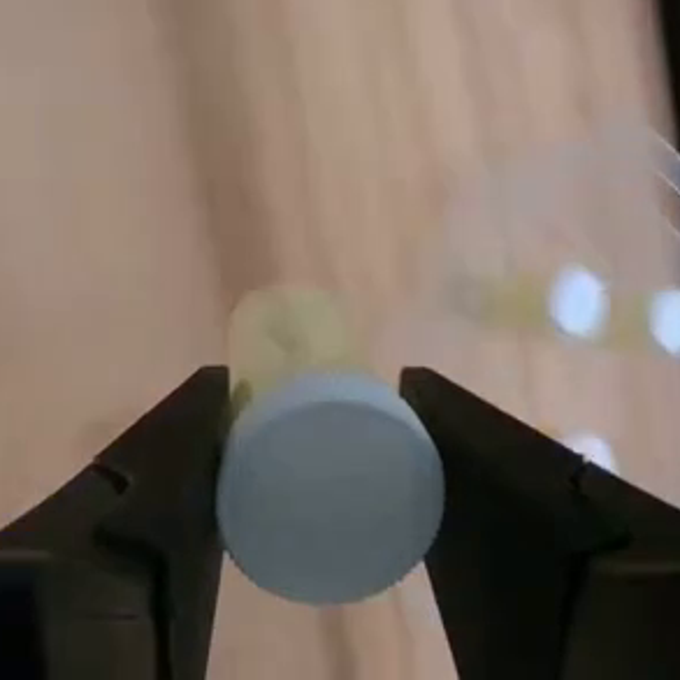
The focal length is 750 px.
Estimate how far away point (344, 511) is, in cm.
8.2
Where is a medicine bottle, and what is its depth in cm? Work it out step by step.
Pixel: (328, 476)
Opposite edges: (225, 439), (440, 457)
Apparent span = sqrt((440 - 225)^2 + (457 - 439)^2) = 216 px
Actual span: about 2.4 cm
Depth = focal length * actual span / apparent span = 750 * 2.4 / 216 = 8.3 cm
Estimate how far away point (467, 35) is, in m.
0.34
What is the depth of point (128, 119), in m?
0.28
